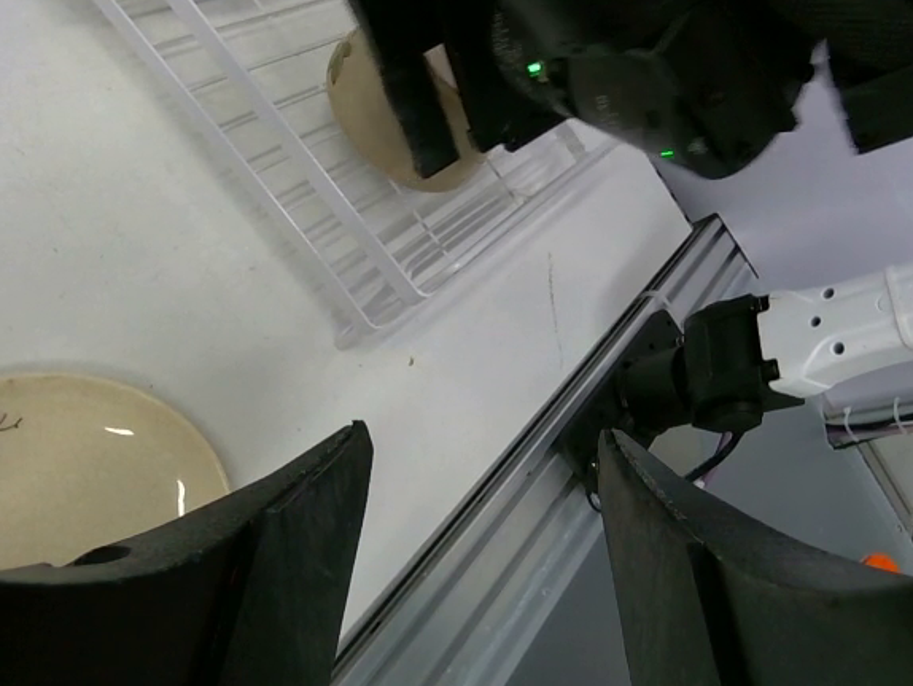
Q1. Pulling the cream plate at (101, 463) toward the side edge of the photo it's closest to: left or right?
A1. Left

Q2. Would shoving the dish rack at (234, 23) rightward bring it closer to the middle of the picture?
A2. Yes

